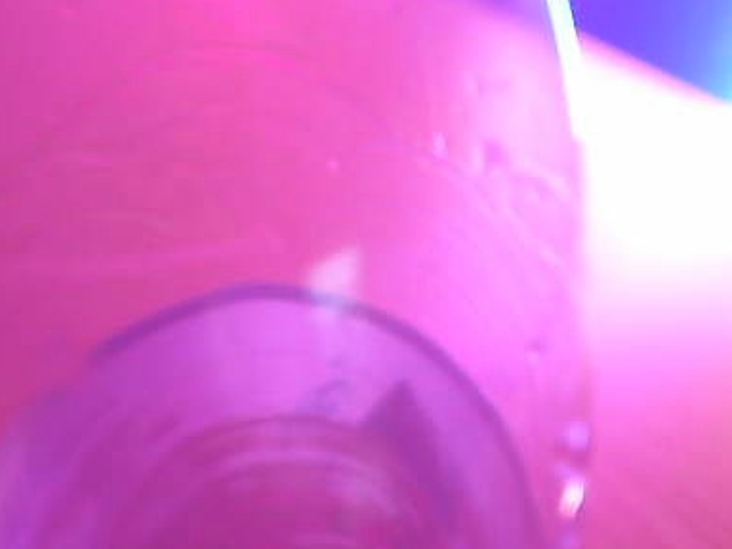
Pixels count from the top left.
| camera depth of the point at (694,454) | 0.325 m |
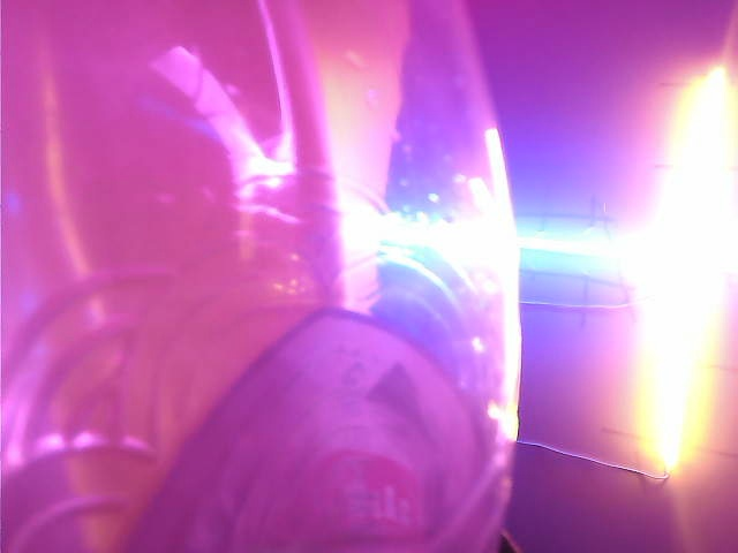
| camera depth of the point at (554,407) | 1.606 m |
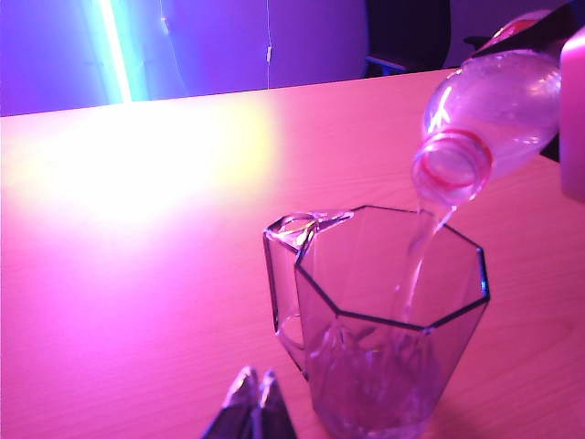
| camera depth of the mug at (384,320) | 0.148 m |
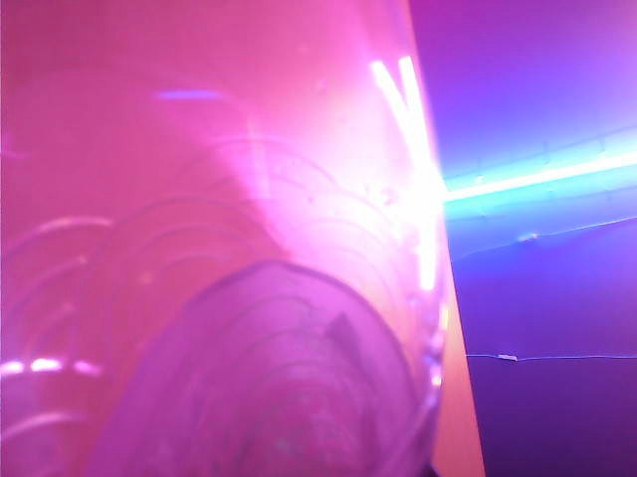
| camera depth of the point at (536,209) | 1.561 m |
